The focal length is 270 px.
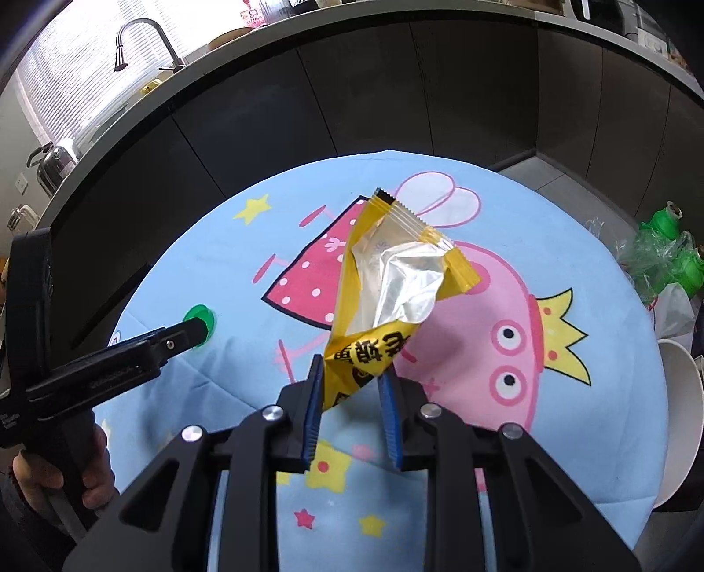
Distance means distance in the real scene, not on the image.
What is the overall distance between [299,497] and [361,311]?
4.44 inches

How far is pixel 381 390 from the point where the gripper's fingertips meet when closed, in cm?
2.7

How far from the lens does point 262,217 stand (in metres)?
0.271

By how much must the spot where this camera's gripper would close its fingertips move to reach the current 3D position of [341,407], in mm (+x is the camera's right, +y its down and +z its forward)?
(-8, 28, 14)

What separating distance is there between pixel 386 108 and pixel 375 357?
0.796 meters

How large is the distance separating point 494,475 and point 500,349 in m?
0.089

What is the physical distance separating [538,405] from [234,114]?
2.451ft

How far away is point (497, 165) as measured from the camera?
1003 mm

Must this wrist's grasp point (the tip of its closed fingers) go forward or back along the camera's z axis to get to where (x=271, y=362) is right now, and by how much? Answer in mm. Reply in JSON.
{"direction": "forward", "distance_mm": 44}

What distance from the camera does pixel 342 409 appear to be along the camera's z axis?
0.142 m

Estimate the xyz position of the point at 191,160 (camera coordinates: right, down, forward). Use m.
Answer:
(-0.412, -0.337, 0.540)

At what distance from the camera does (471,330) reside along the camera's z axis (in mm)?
146

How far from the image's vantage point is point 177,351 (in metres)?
0.141

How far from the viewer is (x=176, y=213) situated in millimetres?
617

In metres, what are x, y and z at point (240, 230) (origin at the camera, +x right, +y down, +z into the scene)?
(-0.122, -0.067, 0.270)

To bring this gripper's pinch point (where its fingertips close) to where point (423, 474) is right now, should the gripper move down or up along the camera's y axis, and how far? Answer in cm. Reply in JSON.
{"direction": "down", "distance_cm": 5.5}

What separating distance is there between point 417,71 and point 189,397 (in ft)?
2.970

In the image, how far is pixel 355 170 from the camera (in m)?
0.269

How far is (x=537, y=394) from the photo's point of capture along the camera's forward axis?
114 mm

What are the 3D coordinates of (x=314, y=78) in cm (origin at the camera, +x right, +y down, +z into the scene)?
(-9.6, -54.3, 52.1)

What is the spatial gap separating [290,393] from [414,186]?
20.4cm

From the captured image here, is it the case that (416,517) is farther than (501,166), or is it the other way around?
(501,166)

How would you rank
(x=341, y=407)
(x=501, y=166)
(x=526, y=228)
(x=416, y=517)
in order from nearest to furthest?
(x=416, y=517)
(x=341, y=407)
(x=526, y=228)
(x=501, y=166)

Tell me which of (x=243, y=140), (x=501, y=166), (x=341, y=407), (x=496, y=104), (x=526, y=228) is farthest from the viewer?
(x=501, y=166)

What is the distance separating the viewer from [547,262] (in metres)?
0.151

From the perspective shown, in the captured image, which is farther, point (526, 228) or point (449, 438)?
point (526, 228)

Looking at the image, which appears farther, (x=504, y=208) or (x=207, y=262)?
(x=207, y=262)
